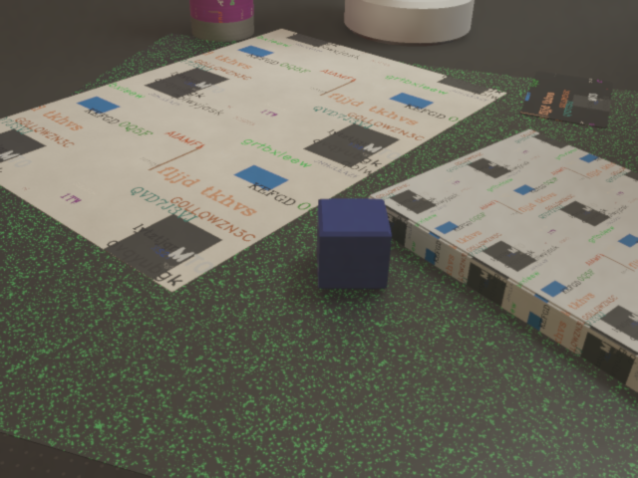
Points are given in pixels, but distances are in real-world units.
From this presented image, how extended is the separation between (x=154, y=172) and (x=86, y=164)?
0.128 feet

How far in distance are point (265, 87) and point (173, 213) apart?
0.561ft

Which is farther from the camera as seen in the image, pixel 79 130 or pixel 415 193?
pixel 79 130

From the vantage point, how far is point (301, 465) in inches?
8.54

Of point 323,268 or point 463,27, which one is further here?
point 463,27

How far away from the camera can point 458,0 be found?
1.815 feet

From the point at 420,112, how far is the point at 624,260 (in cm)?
19.5

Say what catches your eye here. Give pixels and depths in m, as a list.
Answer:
- card [568,100]: 0.470 m

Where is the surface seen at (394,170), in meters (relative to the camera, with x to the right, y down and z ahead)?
(0.041, -0.037, 0.382)

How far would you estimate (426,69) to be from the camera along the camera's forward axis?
0.52 m

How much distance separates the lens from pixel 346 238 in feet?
0.91

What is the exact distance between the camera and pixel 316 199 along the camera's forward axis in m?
0.35

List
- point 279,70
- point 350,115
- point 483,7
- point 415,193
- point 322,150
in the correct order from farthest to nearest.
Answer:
point 483,7 > point 279,70 > point 350,115 > point 322,150 > point 415,193

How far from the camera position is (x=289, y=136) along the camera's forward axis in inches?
16.29

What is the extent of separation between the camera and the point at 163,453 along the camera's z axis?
0.721 ft

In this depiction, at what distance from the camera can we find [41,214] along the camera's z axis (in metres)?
0.34

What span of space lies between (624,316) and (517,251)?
5.1 cm

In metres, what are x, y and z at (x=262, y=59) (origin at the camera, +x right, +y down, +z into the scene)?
(-0.043, -0.136, 0.526)
